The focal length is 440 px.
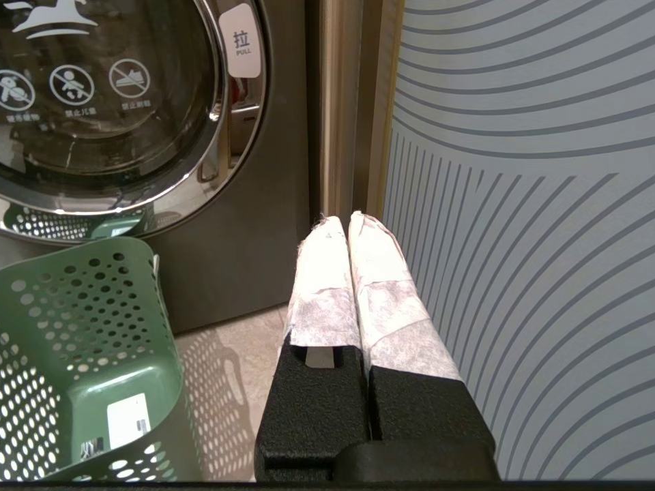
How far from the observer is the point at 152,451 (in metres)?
0.503

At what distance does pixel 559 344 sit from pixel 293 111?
580mm

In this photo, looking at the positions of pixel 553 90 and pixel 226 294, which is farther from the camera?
pixel 226 294

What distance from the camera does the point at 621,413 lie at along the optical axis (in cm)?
22.8

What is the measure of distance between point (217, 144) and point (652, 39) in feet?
1.986

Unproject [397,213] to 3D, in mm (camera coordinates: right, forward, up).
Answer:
(62, 405, 29)

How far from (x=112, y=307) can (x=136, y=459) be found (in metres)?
0.367

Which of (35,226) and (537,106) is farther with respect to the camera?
(35,226)

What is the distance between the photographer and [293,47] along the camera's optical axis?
66.1 centimetres

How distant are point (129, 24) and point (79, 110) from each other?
13.9cm

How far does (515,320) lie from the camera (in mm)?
284

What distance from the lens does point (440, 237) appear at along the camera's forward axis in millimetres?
341

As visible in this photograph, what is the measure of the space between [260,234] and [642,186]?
0.711 meters

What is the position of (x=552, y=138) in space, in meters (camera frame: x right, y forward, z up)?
(0.110, 0.220, 0.052)

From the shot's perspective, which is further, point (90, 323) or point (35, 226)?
point (90, 323)

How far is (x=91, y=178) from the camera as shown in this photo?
663 millimetres

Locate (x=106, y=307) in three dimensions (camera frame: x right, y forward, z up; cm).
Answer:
(-40.3, 78.3, -11.2)

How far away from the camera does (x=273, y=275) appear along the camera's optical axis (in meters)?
0.933

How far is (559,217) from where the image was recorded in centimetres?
22.9

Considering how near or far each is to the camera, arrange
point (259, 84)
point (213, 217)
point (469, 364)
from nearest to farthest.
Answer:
point (469, 364) < point (259, 84) < point (213, 217)

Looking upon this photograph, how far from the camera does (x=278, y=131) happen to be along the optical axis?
2.406 ft

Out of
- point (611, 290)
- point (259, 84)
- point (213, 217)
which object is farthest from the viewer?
point (213, 217)

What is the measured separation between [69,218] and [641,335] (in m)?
0.728
